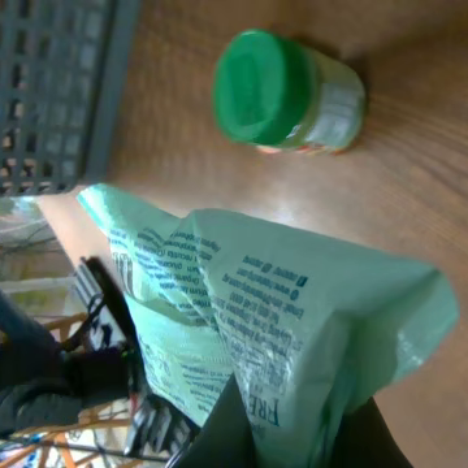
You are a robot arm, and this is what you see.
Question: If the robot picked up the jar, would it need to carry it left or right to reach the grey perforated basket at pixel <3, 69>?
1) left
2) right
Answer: 1

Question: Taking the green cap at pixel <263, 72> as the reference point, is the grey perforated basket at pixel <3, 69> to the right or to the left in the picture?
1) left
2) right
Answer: 1

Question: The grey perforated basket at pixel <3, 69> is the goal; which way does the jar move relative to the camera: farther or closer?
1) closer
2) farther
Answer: 2

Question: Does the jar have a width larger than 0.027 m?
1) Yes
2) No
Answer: 1

